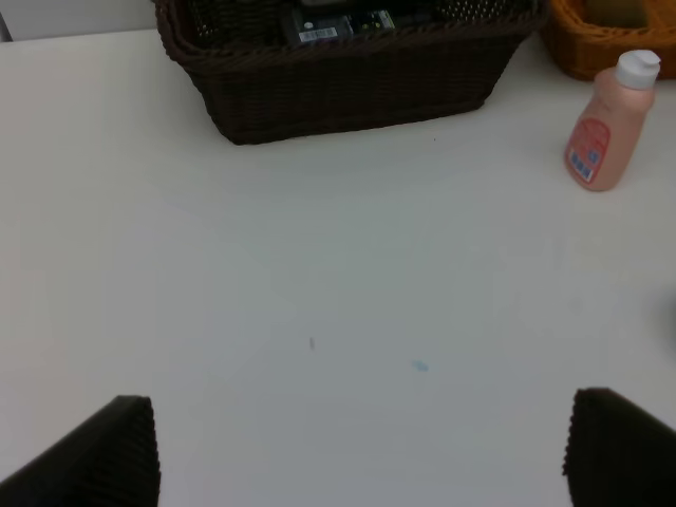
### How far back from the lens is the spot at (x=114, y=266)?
That's 0.462 m.

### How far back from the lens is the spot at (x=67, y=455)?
That's 0.094 m.

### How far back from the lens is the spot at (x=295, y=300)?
That's 0.451 m.

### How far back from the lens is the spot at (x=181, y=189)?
That's 0.509 m.

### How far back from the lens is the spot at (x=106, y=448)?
That's 0.099 m.

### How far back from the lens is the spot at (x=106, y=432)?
That's 0.102 m.

